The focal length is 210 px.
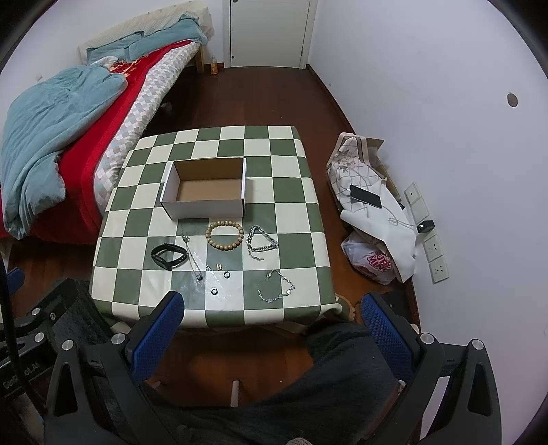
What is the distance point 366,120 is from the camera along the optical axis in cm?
109.6

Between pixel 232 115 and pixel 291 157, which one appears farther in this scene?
pixel 232 115

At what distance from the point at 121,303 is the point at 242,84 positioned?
199.8 cm

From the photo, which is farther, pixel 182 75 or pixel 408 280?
pixel 182 75

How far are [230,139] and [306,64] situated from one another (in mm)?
2200

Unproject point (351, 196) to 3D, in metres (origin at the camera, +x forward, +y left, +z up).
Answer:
(0.829, -0.327, 0.150)

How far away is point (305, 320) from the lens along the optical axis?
413mm

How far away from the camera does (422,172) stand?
71.7cm

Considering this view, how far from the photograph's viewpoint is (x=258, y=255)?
0.441 metres

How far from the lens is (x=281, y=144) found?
60.1 centimetres

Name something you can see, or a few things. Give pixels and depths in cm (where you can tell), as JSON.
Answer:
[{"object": "black wristband", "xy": [169, 256], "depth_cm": 42.1}, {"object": "open white cardboard box", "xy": [205, 192], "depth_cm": 49.9}, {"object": "thick silver chain", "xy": [259, 241]}, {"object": "wooden bead bracelet", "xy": [224, 236]}, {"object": "fine chain bracelet", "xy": [277, 287]}, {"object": "phone", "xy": [366, 196], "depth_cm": 84.5}]

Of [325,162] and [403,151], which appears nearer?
[403,151]

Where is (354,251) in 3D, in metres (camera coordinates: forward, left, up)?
(0.857, -0.350, -0.083)

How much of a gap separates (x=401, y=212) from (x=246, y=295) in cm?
76.0

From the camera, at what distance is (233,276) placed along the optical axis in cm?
41.6

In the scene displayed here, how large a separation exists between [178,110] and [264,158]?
1.343 m

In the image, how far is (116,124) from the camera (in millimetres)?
578

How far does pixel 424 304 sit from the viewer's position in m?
0.719
